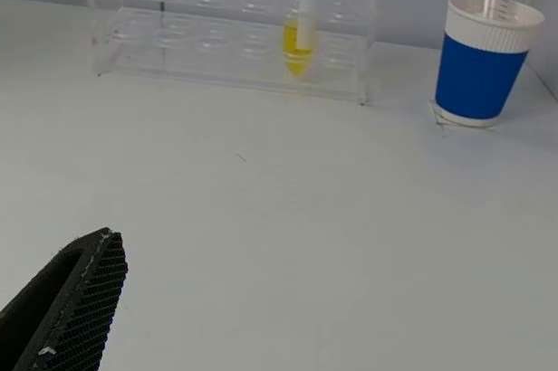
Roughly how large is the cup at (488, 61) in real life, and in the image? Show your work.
Physical size ≈ 8.9 cm
Edge pixels: (479, 126), (495, 18)
Size in the image = √((495 − 479)² + (126 − 18)²) = 109 px
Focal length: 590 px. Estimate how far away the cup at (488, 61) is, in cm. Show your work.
Distance = focal length × physical size / size in the image = 590 × 8.9 / 109 = 48.2 cm
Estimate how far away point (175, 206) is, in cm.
36.7
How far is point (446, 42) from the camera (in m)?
0.480
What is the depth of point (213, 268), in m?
0.326
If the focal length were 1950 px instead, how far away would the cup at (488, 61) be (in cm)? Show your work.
Distance = focal length × physical size / size in the image = 1950 × 8.9 / 109 = 159.2 cm
